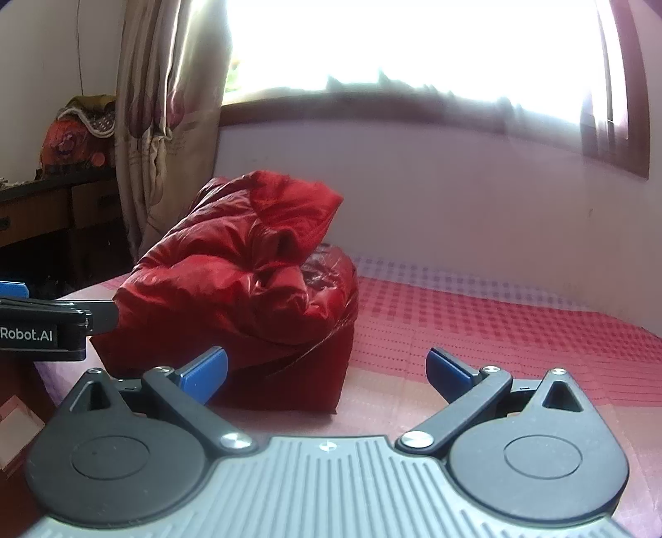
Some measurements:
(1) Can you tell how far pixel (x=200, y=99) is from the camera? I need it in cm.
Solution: 69.3 centimeters.
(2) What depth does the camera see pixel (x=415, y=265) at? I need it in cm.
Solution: 64.1 centimeters.
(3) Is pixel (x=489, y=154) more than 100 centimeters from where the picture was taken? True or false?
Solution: False.
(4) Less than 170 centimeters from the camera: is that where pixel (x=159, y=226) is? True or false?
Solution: True.
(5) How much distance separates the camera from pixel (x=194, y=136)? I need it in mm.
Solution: 728 millimeters.
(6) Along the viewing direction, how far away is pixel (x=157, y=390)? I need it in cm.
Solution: 7.1 centimeters.
